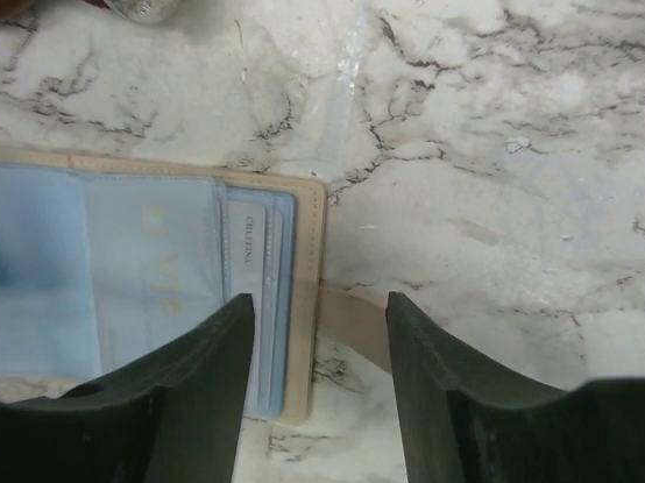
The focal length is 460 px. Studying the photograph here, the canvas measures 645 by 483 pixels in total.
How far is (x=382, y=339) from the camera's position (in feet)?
0.587

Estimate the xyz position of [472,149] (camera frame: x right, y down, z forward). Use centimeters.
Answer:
(5.2, -3.2, 15.6)

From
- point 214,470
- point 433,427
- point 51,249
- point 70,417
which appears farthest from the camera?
point 51,249

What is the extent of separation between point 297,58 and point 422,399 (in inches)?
4.85

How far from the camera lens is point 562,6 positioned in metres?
0.140

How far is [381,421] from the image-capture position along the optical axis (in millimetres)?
190

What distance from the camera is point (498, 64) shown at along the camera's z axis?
14.8 cm

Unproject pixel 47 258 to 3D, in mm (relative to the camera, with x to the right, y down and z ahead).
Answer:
(-117, 7, 197)

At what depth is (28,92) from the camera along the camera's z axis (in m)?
0.181

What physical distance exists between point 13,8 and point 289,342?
154 mm

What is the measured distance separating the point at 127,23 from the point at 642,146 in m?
0.184

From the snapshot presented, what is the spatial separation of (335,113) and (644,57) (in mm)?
100

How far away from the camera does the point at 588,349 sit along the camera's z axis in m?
0.166

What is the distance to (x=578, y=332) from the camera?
16.5 centimetres

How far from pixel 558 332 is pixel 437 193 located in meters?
0.070

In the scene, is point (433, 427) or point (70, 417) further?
point (433, 427)

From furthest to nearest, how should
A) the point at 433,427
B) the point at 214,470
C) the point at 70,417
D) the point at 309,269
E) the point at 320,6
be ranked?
1. the point at 309,269
2. the point at 320,6
3. the point at 214,470
4. the point at 433,427
5. the point at 70,417

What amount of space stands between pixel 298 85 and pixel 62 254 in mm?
124

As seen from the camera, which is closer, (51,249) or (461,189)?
(461,189)

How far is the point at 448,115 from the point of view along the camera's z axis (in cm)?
15.5

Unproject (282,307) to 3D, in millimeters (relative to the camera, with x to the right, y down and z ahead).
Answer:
(-15, 26, 177)

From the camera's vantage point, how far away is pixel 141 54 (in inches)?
6.67
